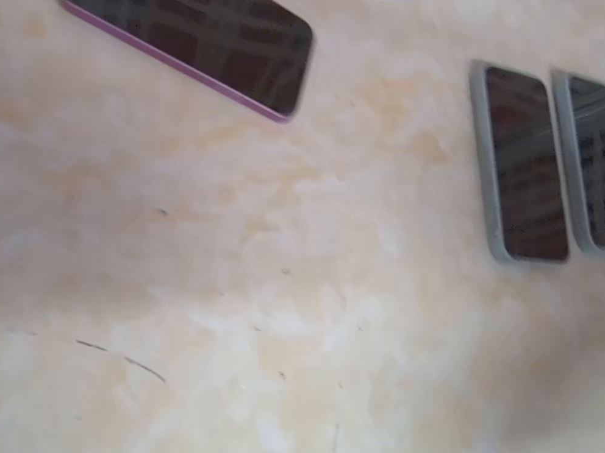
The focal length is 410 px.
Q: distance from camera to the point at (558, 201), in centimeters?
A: About 35.4 centimeters
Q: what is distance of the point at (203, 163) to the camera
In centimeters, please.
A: About 23.5 centimeters
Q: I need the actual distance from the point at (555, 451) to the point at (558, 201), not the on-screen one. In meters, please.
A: About 0.174 meters
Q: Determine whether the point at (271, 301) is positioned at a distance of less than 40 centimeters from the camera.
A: Yes
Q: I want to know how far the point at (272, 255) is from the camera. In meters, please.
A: About 0.240 meters
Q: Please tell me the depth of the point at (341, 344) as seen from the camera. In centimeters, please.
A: About 24.7 centimeters
